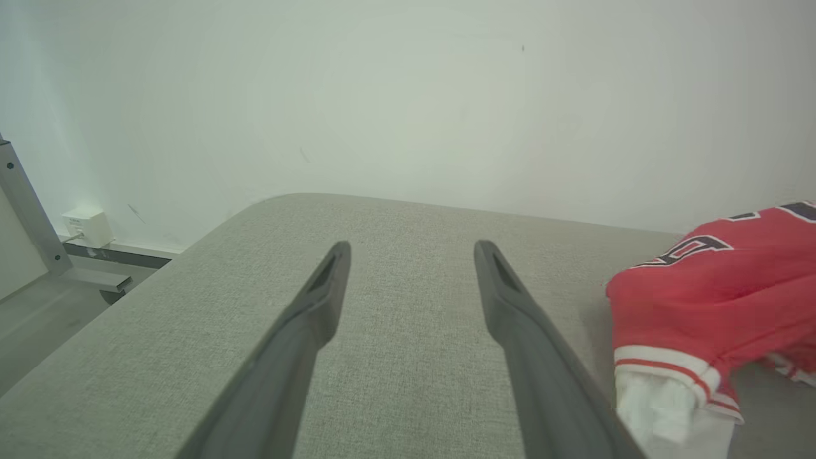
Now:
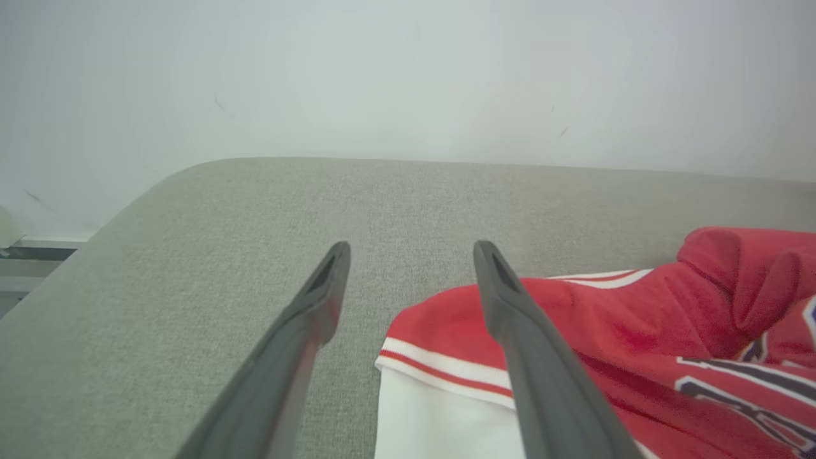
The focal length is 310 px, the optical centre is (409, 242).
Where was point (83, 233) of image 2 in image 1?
[165, 243]
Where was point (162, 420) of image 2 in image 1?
hidden
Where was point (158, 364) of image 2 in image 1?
[269, 317]
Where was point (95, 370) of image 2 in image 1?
[224, 316]
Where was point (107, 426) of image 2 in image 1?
[234, 350]
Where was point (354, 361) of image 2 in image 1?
[405, 330]
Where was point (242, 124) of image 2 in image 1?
[315, 168]
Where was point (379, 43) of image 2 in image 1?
[432, 115]
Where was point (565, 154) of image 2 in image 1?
[585, 213]
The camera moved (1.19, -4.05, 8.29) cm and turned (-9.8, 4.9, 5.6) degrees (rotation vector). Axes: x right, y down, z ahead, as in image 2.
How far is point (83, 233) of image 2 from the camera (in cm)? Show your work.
Same point in image 1: (165, 243)
Lens distortion: too large to triangulate
Depth by eye ≈ 64.7 cm
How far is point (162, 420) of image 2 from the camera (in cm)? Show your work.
Same point in image 1: hidden, so can't triangulate
Depth by eye ≈ 15.6 cm
